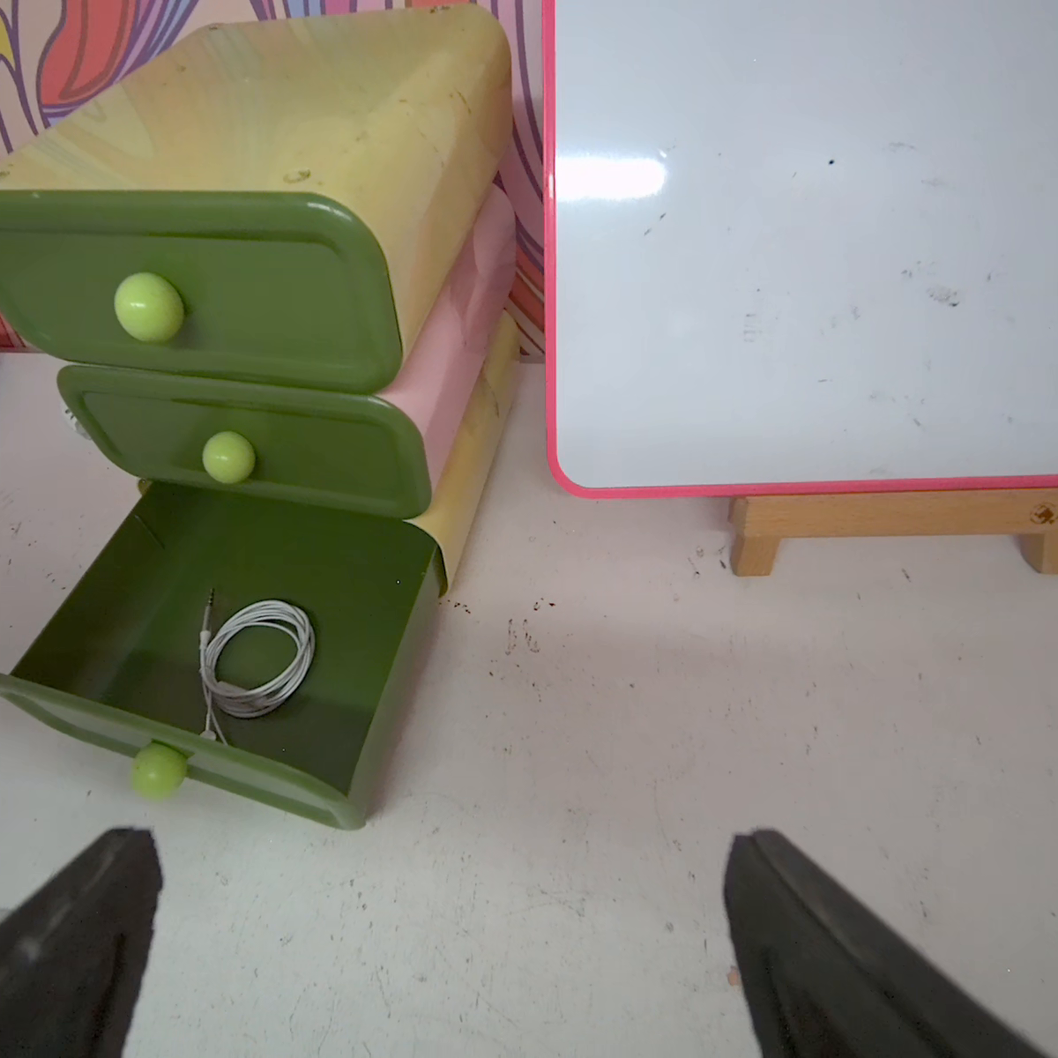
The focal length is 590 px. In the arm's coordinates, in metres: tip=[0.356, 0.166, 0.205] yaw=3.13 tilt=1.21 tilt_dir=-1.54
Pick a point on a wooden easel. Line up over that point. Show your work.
Wooden easel: at (1047, 516)
Spot straight below the gripper: (501, 1015)
Offset right in the picture: about 0.279 m
Offset up in the picture: about 0.176 m
Picture right, in the arm's axes = (cos(yaw), sin(yaw)) = (cos(3.13), sin(3.13)) = (-1.000, 0.012)
Picture up, in the arm's axes = (-sin(yaw), cos(yaw)) = (-0.012, -1.000)
Move = offset right * picture right + offset up * picture up = 0.279 * (-1.000, 0.012) + 0.176 * (-0.012, -1.000) = (-0.281, -0.173) m
Target = tip + move = (0.356, 0.166) + (-0.281, -0.173) = (0.075, -0.007) m
Distance to move = sqrt((-0.281)^2 + (-0.173)^2) = 0.330 m
Already lined up (within 0.02 m)? 0.330 >= 0.02, so no
